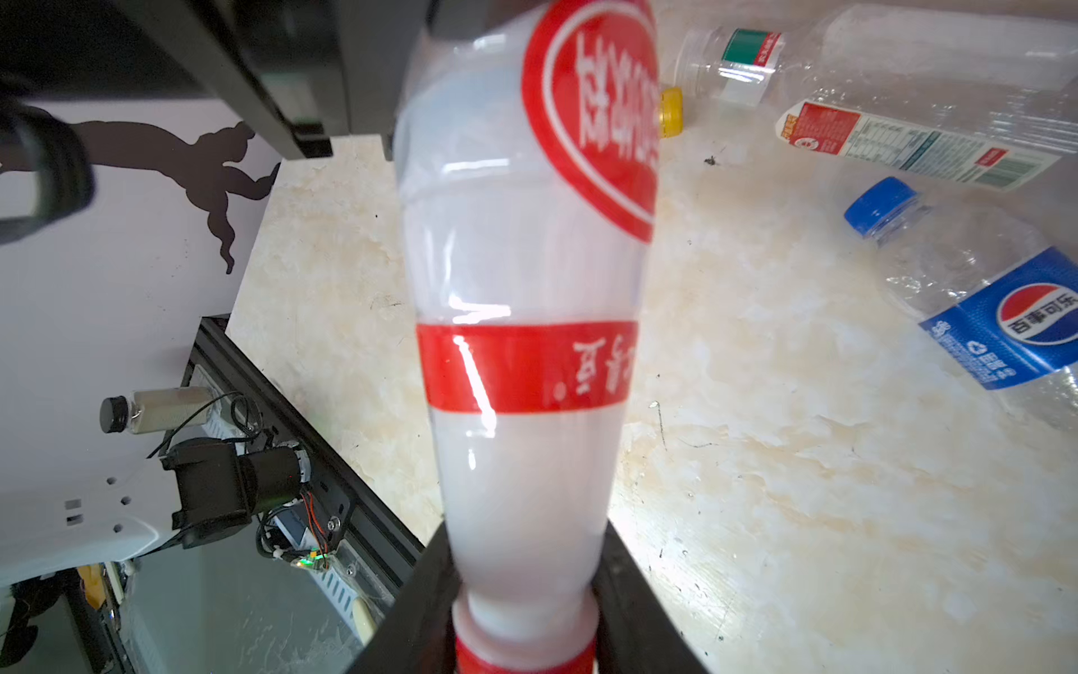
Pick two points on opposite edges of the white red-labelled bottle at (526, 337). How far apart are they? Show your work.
Real size ≈ 3.8 cm
Endpoints: (418, 337), (636, 337)
Size in pixels = 636 - 418 = 218 px
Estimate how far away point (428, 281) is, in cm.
6.2
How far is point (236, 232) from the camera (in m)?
0.592
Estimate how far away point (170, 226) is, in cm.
52.6
